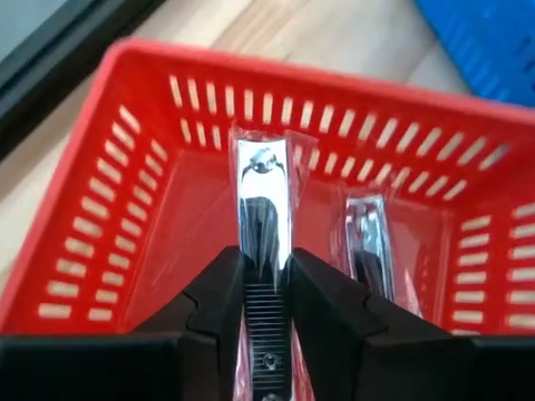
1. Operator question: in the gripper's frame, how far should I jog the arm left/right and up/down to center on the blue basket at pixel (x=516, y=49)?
Aligning the claw with the blue basket at pixel (x=516, y=49) in the gripper's frame takes 91 millimetres right and 64 millimetres up.
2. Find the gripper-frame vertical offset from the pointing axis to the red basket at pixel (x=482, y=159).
The up/down move of the end effector in its own frame that lines it up with the red basket at pixel (x=482, y=159) is 28 millimetres up.
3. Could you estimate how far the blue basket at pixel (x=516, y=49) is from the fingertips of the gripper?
The gap from the gripper tips to the blue basket at pixel (x=516, y=49) is around 119 millimetres.
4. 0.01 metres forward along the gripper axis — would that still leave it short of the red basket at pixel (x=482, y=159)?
yes
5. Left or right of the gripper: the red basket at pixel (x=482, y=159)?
The side of the gripper that the red basket at pixel (x=482, y=159) is on is the right.
